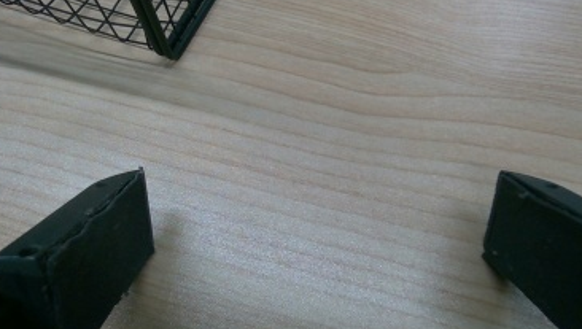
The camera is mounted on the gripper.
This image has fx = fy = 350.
the point at (379, 18) camera range (centimeters): 13.6
closer to viewer the point at (225, 207) vs the point at (86, 51): point at (225, 207)
estimated 3D distance, the point at (91, 142) to the point at (266, 58) (centimeters): 6.6
the point at (91, 142) range from camera (centimeters): 10.9
nearer the camera, the point at (209, 177) or the point at (266, 58): point at (209, 177)
